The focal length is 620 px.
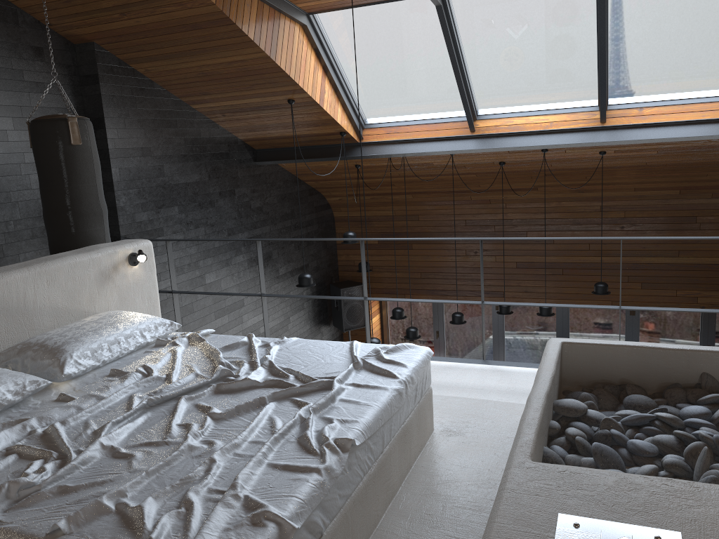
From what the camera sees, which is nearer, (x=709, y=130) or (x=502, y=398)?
(x=502, y=398)

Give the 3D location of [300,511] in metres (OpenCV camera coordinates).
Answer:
(-0.17, 0.69, 1.76)

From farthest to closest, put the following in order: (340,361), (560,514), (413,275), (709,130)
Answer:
(413,275) → (709,130) → (340,361) → (560,514)

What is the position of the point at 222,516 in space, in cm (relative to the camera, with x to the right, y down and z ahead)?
(-37, 68, 170)

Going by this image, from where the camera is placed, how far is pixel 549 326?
9452 mm

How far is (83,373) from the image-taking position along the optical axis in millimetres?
2925

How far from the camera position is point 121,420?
2.35 m

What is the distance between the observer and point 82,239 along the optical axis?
4432 millimetres

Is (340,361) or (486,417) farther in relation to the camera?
(486,417)

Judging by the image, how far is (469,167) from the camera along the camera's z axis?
7734mm

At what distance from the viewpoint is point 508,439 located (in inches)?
116

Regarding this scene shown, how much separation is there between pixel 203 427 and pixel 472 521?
1.05 m

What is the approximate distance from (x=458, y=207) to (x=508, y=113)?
258cm

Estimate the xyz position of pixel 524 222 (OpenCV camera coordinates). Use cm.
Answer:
(233, -65, 881)

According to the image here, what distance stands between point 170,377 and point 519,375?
2.45 meters

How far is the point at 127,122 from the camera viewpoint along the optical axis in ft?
18.6

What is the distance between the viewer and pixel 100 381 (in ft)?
9.34

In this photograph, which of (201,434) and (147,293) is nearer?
(201,434)

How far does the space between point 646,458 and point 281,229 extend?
6.46 meters

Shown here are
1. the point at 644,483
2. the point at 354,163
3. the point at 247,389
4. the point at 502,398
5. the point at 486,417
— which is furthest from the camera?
the point at 354,163

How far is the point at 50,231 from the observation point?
4.44 m

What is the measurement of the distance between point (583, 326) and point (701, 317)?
156 centimetres

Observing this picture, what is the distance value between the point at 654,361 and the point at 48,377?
285 centimetres
